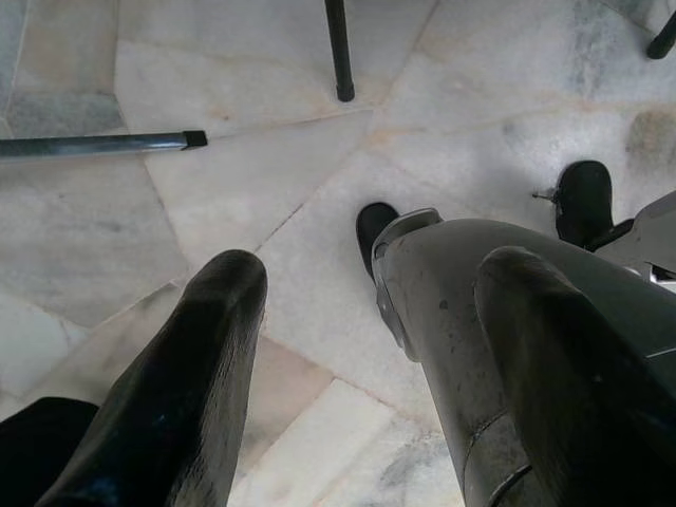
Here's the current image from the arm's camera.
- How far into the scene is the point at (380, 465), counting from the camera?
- It's about 64.4 cm away.
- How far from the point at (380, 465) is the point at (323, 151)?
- About 47.9 cm.
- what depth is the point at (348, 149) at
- Depth: 57.8 cm.
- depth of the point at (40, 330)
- That's 63.0 cm.
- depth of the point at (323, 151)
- Looks like 57.9 cm.
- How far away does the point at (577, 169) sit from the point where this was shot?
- It's about 56.2 cm away.
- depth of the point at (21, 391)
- Maybe 64.3 cm.
